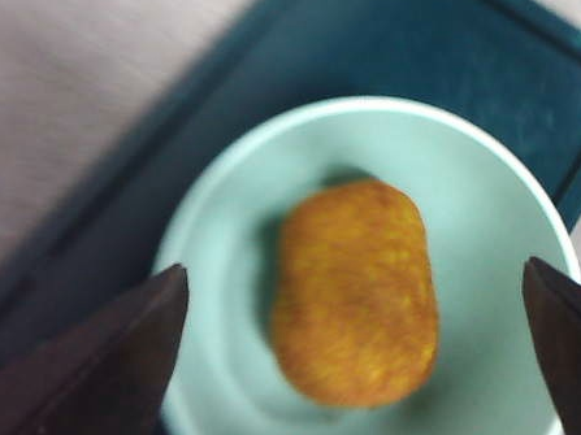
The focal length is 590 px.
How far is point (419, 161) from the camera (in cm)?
21.2
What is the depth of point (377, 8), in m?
0.267
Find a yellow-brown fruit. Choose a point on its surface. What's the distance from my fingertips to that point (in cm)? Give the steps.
Where the fingertips would meet: at (362, 277), depth ≈ 12.3 cm
Yellow-brown fruit: at (355, 295), depth ≈ 18.0 cm
Forward = object depth - fingertip depth = 18.0 - 12.3 = 5.7 cm
Right of the fingertips ≈ -0.2 cm
Down from the fingertips ≈ 1.9 cm
Distance = √(forward² + right² + down²) = √(5.7² + (-0.2)² + 1.9²) = 6.0 cm
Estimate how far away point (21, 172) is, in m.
0.230
